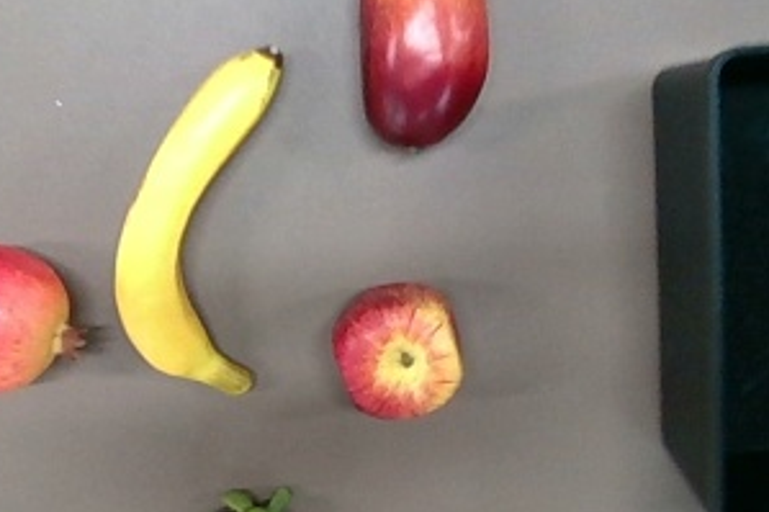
An arrow drawn on the photo from the apple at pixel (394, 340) to the banana points which way horizontally, left or right?
left
Seen from the camera, is the motion left or right when the hand shifts sideways from where the apple is to where the banana is?
left
Printing this photo line by line beginning at the top, would the apple start printing earlier than the banana?
no
